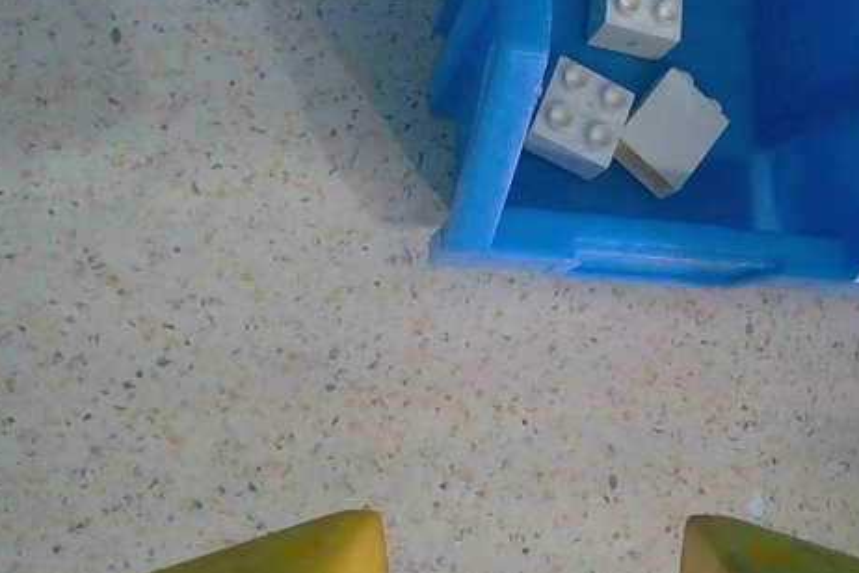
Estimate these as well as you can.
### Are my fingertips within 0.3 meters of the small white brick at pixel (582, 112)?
yes

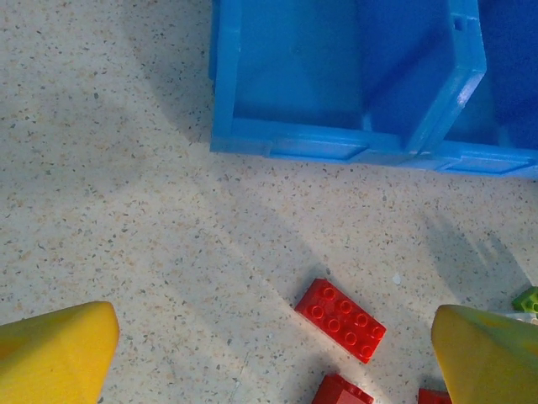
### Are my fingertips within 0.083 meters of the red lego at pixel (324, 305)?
no

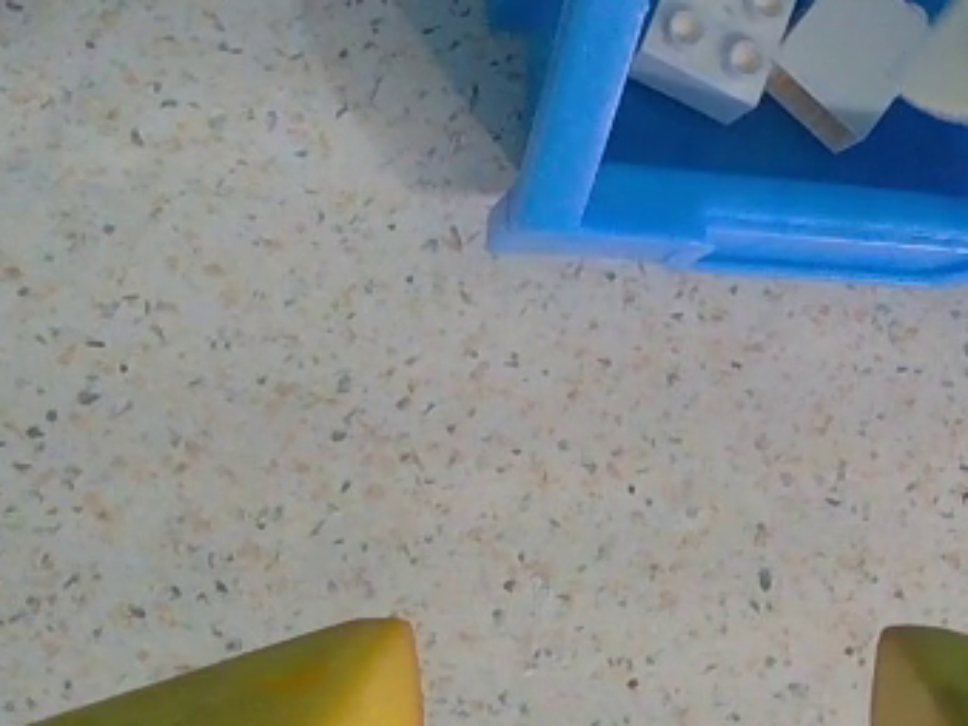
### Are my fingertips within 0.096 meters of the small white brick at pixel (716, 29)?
no

